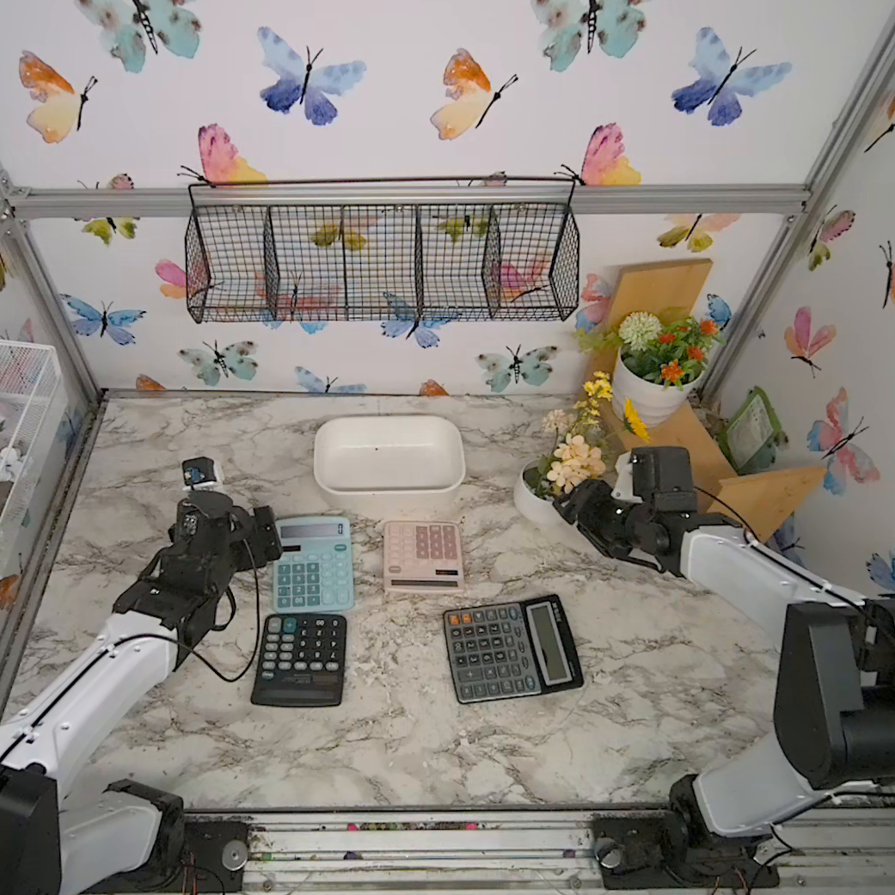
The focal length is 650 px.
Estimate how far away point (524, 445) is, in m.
1.162
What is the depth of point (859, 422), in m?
0.888
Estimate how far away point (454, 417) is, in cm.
121.1
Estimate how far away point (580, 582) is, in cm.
98.8
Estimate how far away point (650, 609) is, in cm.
95.9
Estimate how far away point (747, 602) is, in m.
0.576
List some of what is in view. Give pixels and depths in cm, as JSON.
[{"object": "black calculator dark keys", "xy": [298, 659], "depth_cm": 88.2}]
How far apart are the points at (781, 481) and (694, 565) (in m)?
0.288
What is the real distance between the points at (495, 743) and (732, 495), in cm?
44.6
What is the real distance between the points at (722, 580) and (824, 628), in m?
0.140
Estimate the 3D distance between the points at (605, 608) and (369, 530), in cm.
37.6
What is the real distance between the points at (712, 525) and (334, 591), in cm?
51.4
